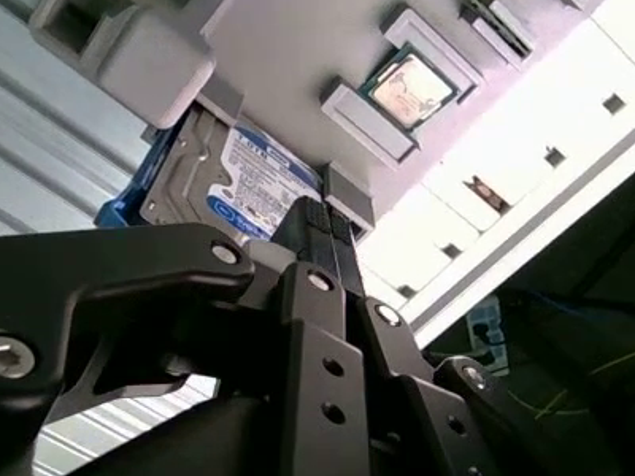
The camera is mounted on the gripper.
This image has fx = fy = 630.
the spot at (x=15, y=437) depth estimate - 0.07 meters.
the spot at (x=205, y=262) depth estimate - 0.11 meters.
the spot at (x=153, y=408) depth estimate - 0.47 meters.
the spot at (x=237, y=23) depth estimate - 0.33 meters.
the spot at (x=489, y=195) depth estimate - 0.39 meters.
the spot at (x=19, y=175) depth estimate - 0.37 meters.
